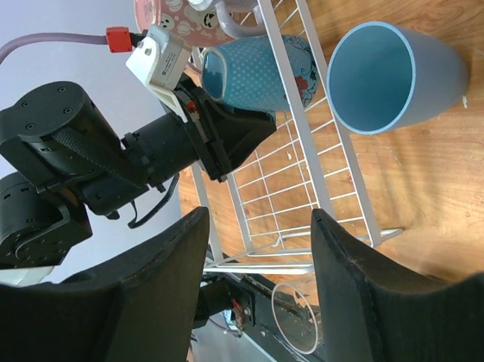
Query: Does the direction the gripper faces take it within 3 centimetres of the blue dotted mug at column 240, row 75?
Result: No
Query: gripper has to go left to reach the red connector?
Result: Yes
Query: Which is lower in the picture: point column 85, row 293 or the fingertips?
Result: Point column 85, row 293
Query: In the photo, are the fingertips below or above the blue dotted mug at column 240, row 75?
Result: Below
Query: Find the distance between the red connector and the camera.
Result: 27.7 centimetres
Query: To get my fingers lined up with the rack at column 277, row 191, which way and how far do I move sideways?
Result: 1.2 centimetres right
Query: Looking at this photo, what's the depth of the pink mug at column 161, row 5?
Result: 39.2 centimetres
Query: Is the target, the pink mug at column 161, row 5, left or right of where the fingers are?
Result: Left
